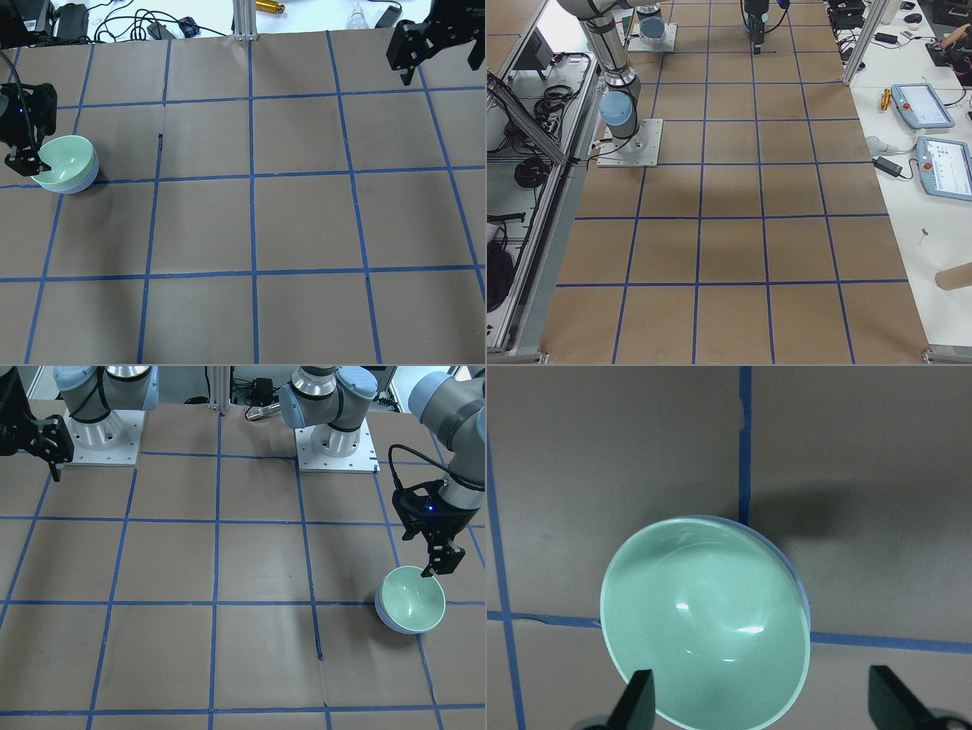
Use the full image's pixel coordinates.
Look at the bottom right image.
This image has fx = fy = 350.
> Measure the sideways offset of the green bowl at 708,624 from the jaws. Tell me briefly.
Roughly 3 centimeters left for the green bowl at 708,624.
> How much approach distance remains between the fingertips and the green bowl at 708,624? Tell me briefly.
14 centimeters or so.
